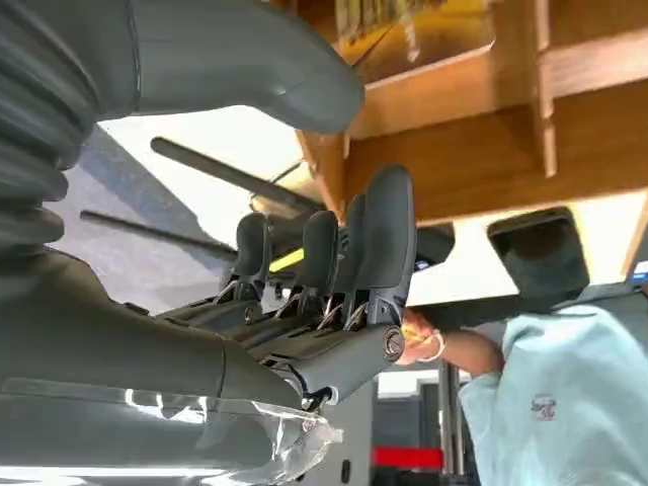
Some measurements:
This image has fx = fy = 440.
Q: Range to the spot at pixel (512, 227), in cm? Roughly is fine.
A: 42 centimeters.
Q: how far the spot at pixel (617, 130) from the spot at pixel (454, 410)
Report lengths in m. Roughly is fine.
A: 1.23 meters.
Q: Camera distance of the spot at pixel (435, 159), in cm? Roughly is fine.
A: 24 centimeters.
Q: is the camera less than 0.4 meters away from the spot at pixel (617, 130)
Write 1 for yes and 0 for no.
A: 1
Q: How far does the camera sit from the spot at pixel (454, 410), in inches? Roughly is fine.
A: 50 inches.
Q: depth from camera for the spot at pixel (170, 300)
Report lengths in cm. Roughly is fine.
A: 248 centimeters.
